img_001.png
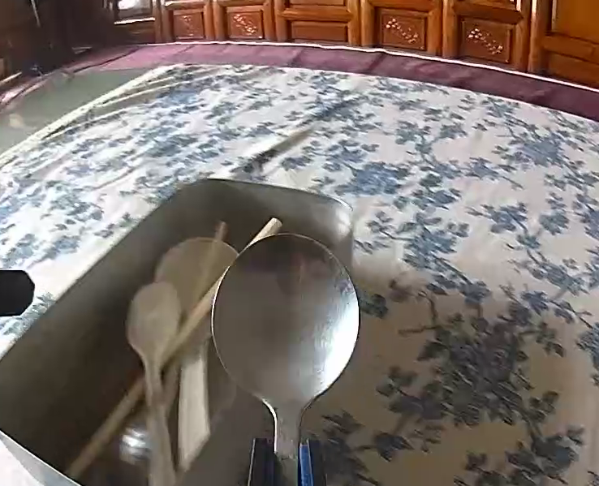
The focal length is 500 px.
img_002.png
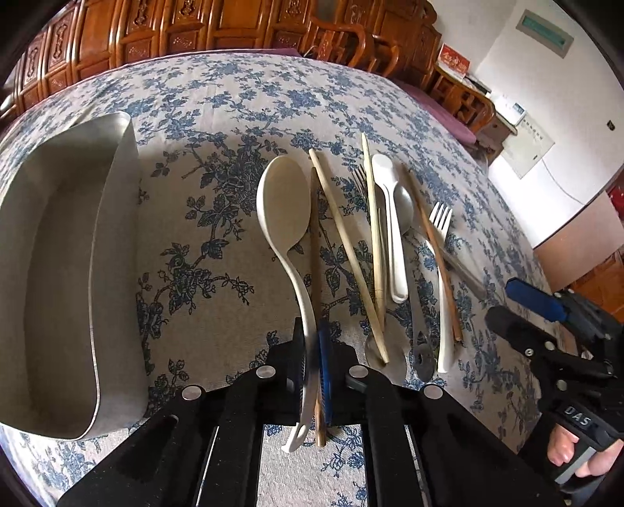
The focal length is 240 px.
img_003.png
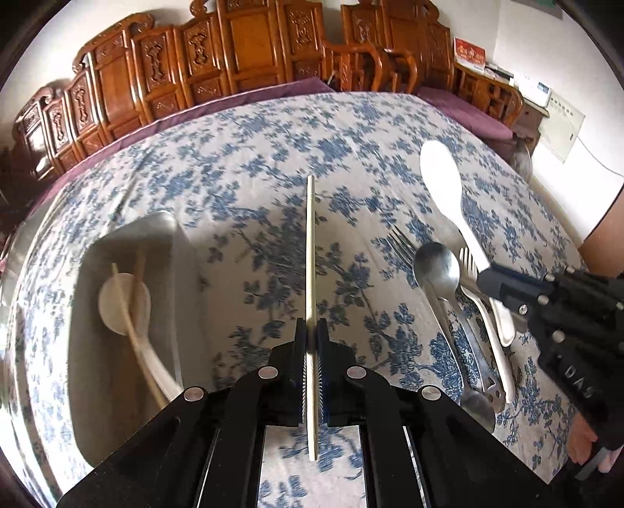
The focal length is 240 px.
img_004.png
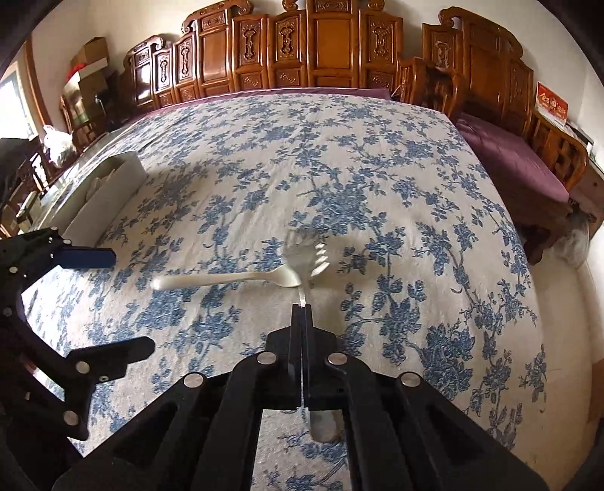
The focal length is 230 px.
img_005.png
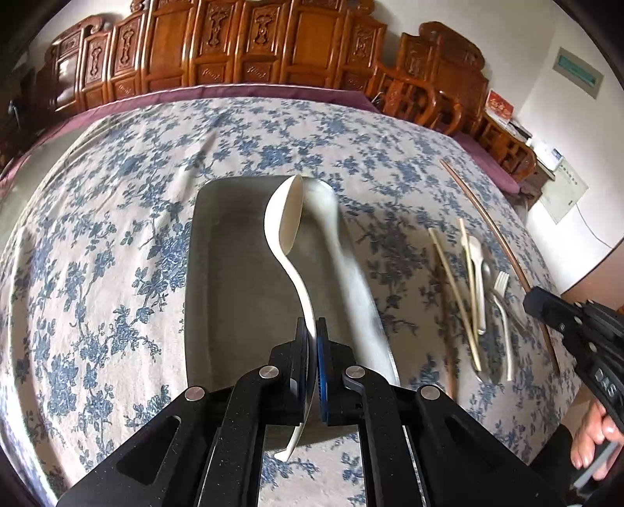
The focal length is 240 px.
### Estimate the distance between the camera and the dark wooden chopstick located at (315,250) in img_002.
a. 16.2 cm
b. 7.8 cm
a.

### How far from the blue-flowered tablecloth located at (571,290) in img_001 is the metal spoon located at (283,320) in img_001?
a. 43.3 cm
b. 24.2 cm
b.

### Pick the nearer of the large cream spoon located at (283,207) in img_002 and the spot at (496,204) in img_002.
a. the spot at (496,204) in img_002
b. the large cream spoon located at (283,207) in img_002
b.

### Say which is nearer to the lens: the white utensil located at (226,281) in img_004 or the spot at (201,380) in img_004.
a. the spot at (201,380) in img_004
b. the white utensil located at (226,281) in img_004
a.

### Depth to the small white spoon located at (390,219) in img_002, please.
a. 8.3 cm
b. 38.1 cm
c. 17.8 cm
c.

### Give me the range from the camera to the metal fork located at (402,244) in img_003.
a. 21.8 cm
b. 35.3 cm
a.

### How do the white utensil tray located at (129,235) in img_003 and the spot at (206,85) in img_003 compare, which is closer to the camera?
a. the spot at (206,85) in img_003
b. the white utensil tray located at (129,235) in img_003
b.

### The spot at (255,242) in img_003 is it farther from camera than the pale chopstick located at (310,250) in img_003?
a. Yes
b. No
a.

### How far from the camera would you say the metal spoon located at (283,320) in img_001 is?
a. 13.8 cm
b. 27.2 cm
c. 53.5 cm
a.

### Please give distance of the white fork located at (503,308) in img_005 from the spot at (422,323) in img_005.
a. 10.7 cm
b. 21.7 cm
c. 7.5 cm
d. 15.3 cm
d.

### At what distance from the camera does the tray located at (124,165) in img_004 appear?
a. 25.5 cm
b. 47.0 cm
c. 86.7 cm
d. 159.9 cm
a.

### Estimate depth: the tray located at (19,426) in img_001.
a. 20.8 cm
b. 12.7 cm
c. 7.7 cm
a.

